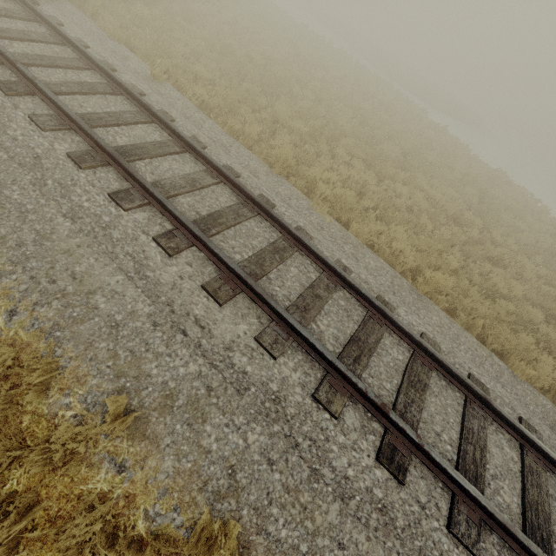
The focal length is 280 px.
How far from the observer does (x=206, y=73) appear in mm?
8758

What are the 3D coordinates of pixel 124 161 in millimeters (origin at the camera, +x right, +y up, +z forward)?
(-2364, 1801, 4285)

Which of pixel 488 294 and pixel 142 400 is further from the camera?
pixel 488 294

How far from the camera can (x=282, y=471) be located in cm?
292

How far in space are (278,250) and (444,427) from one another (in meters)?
3.54

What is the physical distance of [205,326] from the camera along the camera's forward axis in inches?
136

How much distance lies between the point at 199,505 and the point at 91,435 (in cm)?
123

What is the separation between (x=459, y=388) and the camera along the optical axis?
4.38m

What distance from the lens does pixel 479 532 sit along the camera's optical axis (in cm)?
313

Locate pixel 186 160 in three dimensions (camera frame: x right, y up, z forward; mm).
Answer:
(-1758, 2258, 5332)

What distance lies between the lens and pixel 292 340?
3713mm

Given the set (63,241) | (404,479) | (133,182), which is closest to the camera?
(404,479)

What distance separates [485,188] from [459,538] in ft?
52.1

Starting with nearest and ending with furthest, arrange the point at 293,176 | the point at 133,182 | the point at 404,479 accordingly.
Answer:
the point at 404,479
the point at 133,182
the point at 293,176

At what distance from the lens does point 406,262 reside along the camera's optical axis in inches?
270

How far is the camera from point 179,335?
3363 millimetres

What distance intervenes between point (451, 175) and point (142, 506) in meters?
16.3

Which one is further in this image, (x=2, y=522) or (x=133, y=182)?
(x=133, y=182)

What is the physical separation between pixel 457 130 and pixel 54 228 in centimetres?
3500

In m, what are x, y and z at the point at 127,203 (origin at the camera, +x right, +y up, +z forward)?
(-2.18, 1.08, 4.02)

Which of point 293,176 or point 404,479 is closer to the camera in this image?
point 404,479

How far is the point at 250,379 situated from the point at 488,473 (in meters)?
3.47
